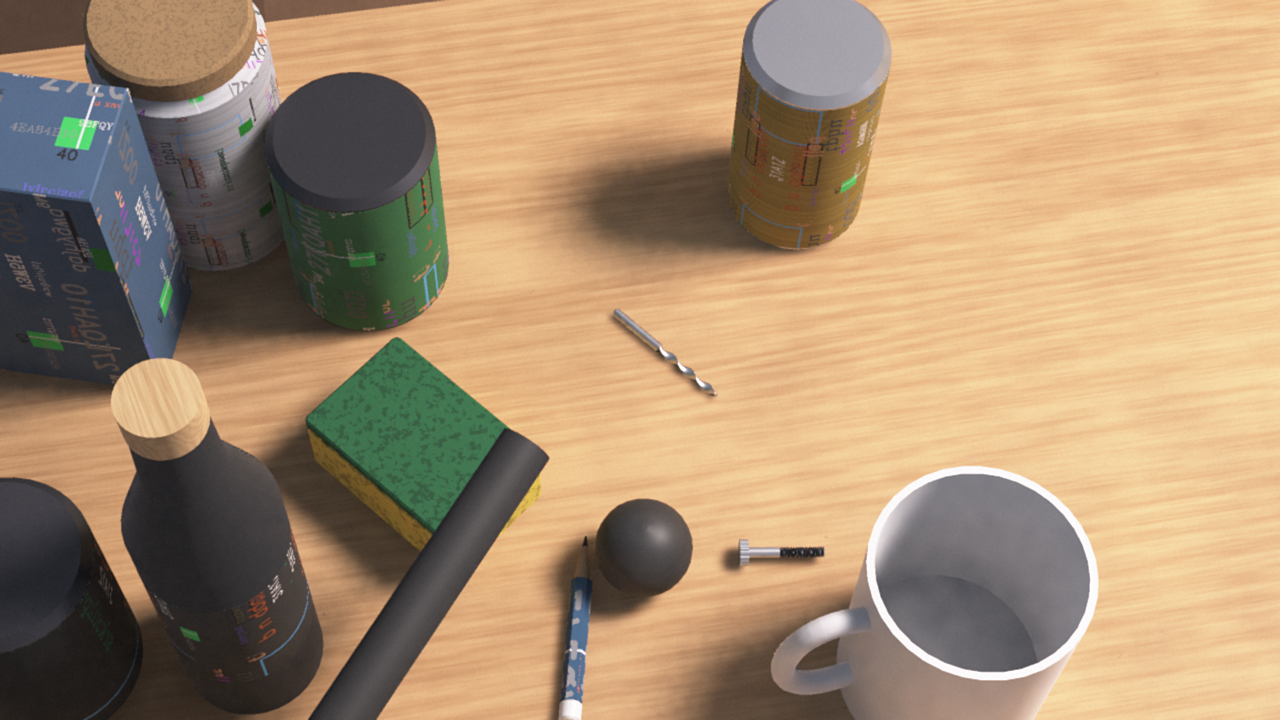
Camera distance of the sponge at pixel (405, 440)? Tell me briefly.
88.5 centimeters, roughly.

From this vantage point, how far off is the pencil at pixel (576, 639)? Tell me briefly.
It's roughly 87.6 centimeters from the lens.

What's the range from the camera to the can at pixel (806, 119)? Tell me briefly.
Approximately 88.9 centimeters.

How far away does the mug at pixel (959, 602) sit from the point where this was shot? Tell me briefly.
Looks like 89.4 centimeters.

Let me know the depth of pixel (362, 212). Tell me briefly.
Roughly 86.6 centimeters.

